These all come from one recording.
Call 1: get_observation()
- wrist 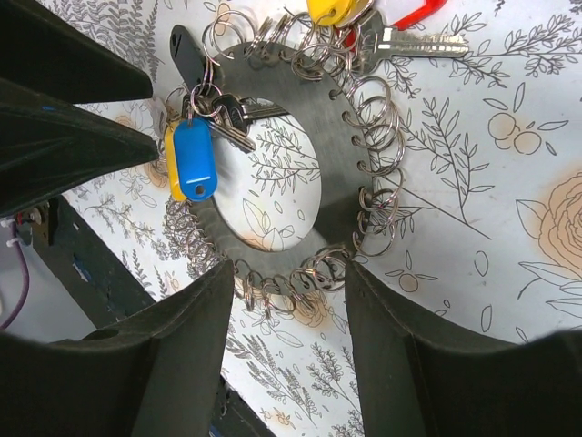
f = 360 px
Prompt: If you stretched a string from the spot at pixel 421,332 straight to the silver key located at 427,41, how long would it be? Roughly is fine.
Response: 0.11 m

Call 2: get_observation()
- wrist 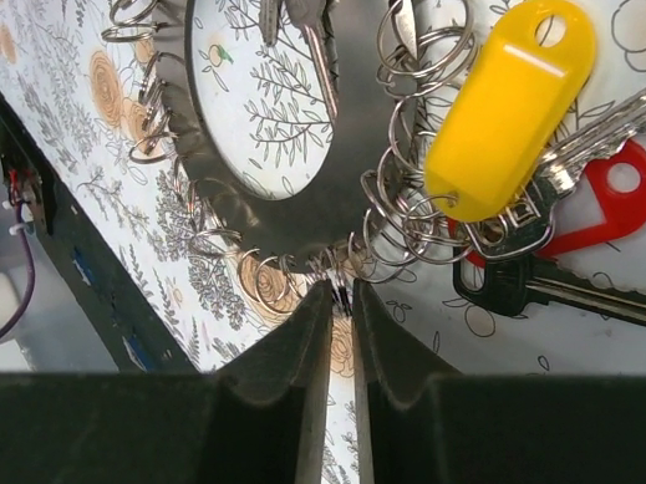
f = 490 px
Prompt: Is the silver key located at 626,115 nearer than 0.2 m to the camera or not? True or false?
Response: true

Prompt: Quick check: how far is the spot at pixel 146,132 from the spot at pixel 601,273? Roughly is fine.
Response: 0.21 m

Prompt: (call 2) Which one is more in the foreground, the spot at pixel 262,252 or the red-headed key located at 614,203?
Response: the red-headed key located at 614,203

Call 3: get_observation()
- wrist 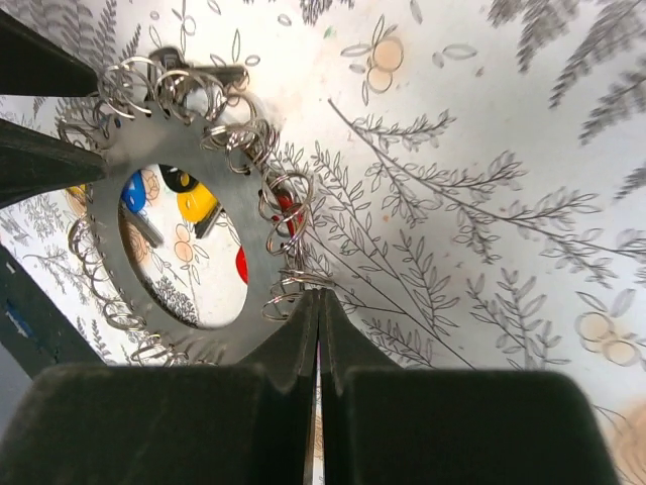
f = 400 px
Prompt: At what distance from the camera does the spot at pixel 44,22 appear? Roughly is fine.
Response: 0.20 m

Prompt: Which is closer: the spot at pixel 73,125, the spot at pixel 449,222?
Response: the spot at pixel 449,222

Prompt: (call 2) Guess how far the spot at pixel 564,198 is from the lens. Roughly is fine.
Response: 0.10 m

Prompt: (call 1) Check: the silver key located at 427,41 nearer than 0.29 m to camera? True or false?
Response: true

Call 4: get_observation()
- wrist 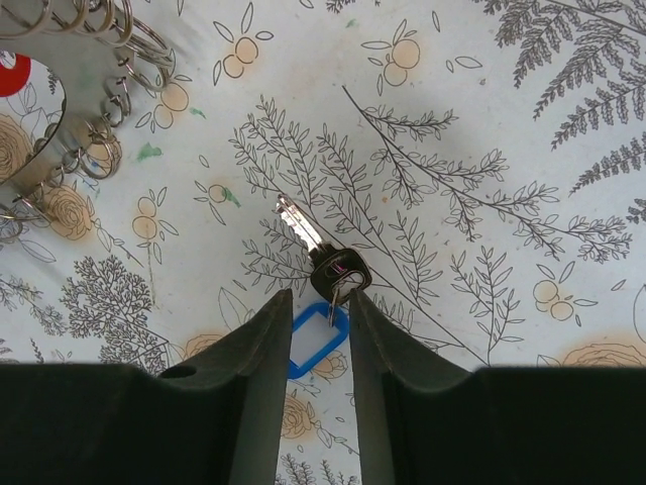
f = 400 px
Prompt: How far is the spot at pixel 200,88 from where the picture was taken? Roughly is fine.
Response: 0.16 m

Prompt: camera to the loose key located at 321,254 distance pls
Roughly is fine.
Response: 0.17 m

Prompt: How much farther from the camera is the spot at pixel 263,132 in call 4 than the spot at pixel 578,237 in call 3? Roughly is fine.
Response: 0.05 m

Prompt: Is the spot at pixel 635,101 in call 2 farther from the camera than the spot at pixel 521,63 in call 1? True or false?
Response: false

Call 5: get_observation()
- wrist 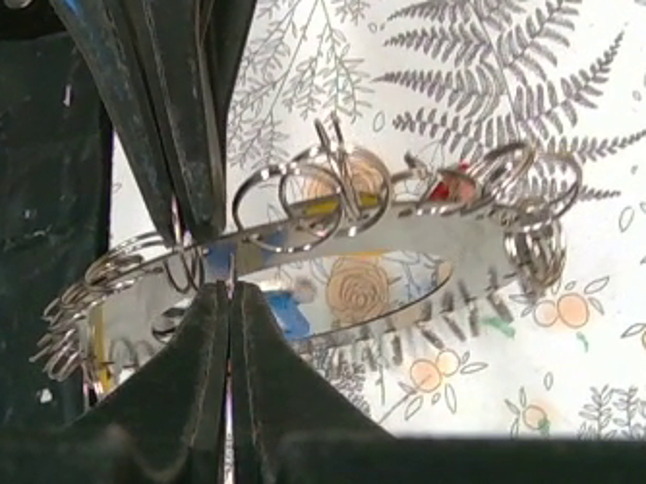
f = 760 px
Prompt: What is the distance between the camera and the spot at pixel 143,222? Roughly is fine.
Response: 0.35 m

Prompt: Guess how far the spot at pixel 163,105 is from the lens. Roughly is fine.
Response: 0.14 m

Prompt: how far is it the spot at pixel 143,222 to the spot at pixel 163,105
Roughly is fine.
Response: 0.22 m

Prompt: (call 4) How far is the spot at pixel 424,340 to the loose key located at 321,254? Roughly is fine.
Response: 0.06 m

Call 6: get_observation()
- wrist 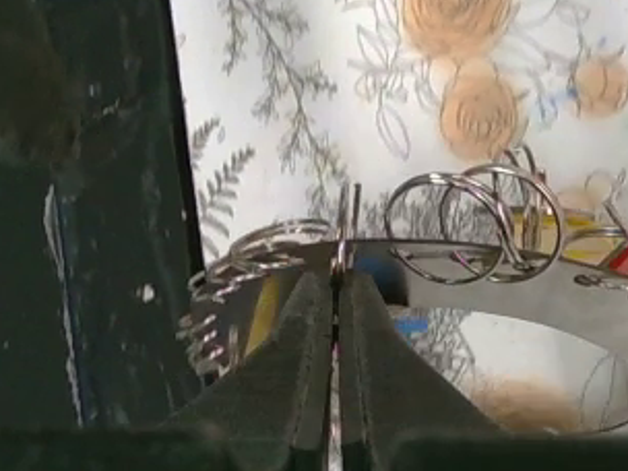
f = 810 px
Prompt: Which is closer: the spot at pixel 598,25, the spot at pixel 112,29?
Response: the spot at pixel 598,25

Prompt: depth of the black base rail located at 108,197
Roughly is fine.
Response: 0.34 m

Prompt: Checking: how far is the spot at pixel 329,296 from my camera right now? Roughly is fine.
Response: 0.13 m

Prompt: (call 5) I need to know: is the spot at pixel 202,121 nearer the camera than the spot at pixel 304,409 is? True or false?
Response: false

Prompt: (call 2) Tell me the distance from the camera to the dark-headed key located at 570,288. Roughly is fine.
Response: 0.11 m

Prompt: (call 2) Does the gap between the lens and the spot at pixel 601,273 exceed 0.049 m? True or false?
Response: true

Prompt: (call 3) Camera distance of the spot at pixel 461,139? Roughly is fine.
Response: 0.12 m

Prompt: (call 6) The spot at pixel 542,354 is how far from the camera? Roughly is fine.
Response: 0.26 m

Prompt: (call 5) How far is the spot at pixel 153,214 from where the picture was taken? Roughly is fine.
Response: 0.14 m

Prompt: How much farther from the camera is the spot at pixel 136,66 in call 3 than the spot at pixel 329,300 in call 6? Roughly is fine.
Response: 0.05 m

